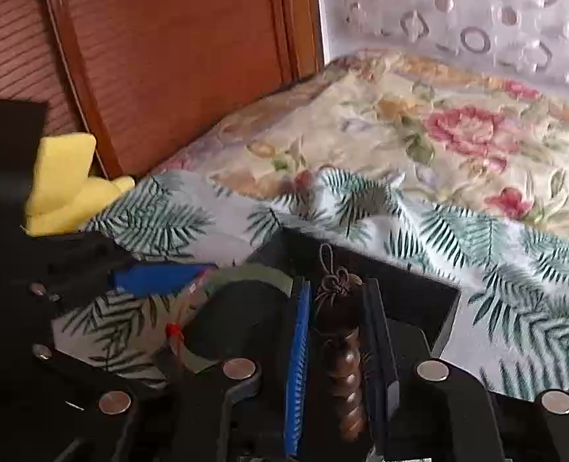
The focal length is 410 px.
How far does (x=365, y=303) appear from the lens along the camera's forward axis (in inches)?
4.27

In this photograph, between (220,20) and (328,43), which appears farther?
(328,43)

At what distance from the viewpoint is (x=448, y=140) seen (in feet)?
3.004

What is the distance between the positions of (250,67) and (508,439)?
1264 millimetres

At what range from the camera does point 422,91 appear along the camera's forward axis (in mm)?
1118

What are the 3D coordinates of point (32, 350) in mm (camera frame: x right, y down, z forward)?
(-96, 47, 127)

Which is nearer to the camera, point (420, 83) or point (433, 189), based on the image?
point (433, 189)

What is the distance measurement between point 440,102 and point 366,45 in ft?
3.860

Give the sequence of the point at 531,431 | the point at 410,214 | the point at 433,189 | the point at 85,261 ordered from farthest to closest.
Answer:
the point at 433,189
the point at 410,214
the point at 85,261
the point at 531,431

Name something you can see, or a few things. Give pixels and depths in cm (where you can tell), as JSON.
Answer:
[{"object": "box", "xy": [422, 308], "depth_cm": 22.2}, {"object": "bangle", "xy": [244, 277]}, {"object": "dark brown bead bracelet", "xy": [343, 367]}, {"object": "wooden wardrobe", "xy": [41, 11], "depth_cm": 66.6}]

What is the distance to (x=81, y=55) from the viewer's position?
0.759 meters

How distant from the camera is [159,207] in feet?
1.371

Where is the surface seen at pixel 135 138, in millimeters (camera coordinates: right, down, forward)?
(-388, -228, 970)

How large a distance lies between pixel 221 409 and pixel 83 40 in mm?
926

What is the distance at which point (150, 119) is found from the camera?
0.988m

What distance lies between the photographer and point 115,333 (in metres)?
0.301

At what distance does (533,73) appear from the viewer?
154.2 centimetres

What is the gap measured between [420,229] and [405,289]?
0.437 metres
